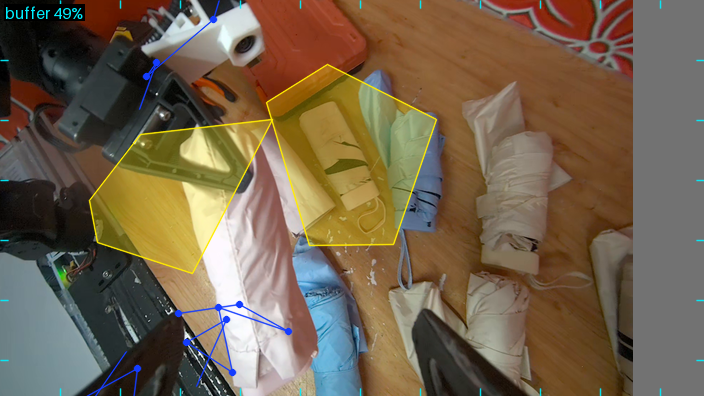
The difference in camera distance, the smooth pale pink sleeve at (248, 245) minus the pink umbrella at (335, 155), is -200 mm.
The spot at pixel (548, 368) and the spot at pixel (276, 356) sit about 355 mm from each other.
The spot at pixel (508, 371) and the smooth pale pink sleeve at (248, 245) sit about 300 mm from each other.
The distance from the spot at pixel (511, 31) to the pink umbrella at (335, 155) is 380 mm.
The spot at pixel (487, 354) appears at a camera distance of 278 mm.
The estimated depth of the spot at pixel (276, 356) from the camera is 154 mm.
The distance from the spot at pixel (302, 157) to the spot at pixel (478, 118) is 265 mm.
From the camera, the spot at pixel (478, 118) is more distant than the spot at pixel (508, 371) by 88 mm.
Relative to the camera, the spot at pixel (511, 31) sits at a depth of 426 mm.
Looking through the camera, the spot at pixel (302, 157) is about 405 mm away.
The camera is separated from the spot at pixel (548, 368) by 314 mm.
